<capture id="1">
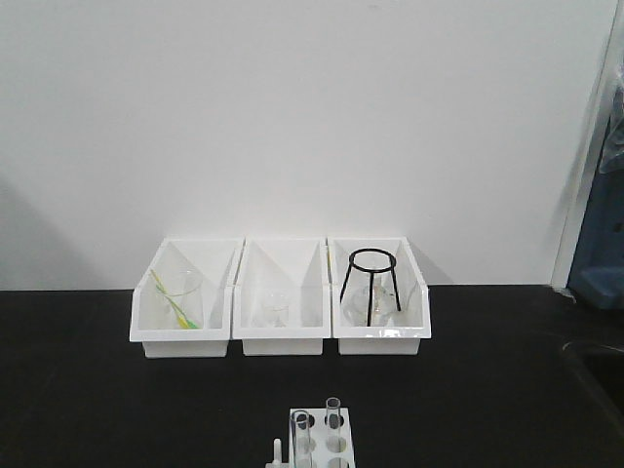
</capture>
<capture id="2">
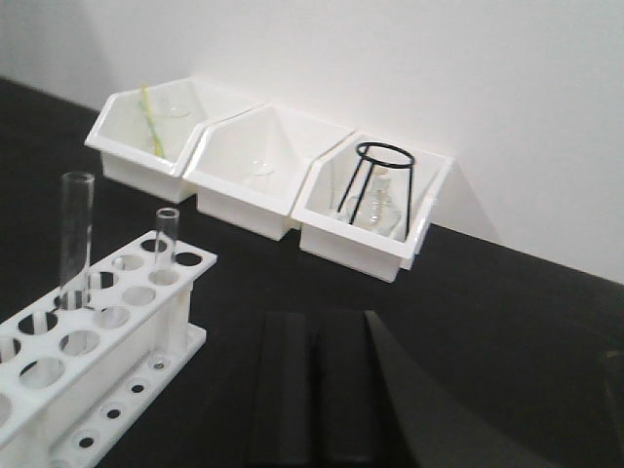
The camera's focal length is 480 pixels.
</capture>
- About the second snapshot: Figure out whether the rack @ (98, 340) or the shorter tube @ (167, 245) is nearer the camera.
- The rack.
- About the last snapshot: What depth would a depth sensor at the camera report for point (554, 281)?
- 28.3 in.
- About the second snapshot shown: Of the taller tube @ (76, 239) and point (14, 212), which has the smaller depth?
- The taller tube @ (76, 239).
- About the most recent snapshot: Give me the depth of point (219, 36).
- 31.7 in.
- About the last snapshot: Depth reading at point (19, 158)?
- 29.9 in.
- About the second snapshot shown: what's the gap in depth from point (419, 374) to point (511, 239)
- 25.8 in.
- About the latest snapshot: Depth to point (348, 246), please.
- 24.0 in.
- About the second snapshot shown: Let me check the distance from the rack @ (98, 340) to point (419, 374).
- 11.0 in.
